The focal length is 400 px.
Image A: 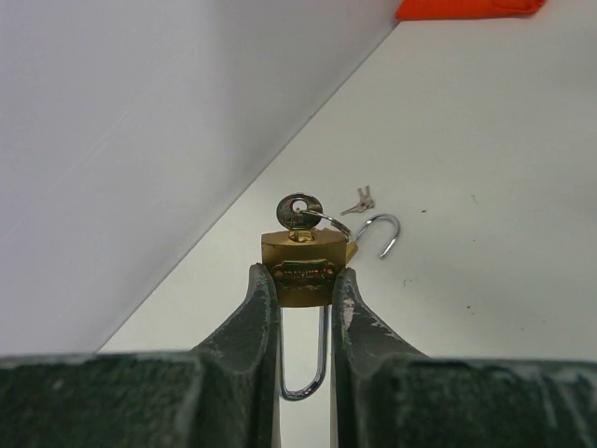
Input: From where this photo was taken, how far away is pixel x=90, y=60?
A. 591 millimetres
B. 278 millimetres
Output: A. 591 millimetres
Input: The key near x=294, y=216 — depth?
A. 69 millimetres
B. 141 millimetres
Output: B. 141 millimetres
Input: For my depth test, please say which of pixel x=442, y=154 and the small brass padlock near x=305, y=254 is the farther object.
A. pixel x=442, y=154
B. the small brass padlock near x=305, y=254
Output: A. pixel x=442, y=154
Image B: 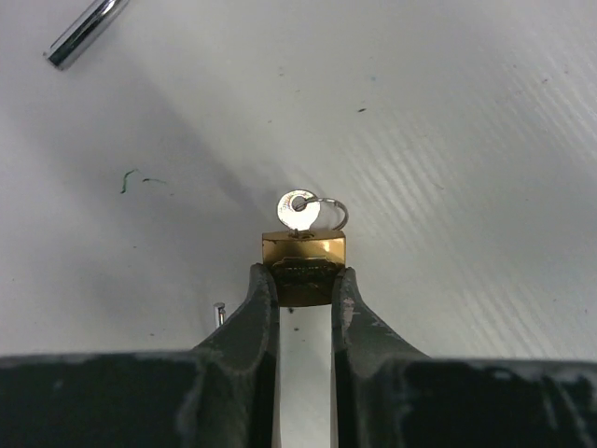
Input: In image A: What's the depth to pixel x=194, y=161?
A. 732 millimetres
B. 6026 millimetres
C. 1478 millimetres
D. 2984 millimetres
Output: A. 732 millimetres
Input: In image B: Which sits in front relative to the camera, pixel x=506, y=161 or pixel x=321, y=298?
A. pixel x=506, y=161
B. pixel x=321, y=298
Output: B. pixel x=321, y=298
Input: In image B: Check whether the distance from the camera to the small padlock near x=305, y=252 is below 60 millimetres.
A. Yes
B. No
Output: B. No
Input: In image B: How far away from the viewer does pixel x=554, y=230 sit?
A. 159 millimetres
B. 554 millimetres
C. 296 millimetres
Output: A. 159 millimetres
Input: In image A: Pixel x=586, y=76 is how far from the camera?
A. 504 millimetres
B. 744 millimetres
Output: A. 504 millimetres
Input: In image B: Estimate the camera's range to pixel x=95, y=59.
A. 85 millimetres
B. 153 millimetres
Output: B. 153 millimetres
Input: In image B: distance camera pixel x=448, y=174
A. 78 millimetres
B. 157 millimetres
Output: B. 157 millimetres
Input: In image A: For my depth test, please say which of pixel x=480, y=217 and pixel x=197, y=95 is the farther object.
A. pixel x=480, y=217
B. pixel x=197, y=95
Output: B. pixel x=197, y=95
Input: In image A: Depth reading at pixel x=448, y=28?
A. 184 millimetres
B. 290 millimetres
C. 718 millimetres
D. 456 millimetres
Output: C. 718 millimetres
